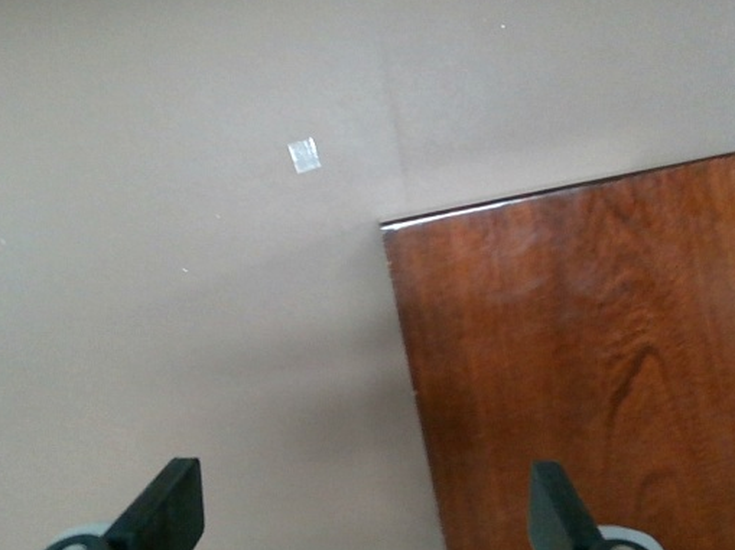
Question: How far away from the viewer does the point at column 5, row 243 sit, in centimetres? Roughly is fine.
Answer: Roughly 56 cm.

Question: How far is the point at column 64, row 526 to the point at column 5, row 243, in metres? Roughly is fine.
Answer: Roughly 0.31 m.

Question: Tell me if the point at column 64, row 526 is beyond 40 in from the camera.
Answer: Nope.

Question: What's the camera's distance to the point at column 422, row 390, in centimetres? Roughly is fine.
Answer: Roughly 36 cm.

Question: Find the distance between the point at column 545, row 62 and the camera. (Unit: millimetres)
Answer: Roughly 541 mm.

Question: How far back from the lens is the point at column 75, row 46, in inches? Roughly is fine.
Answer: Roughly 21 in.

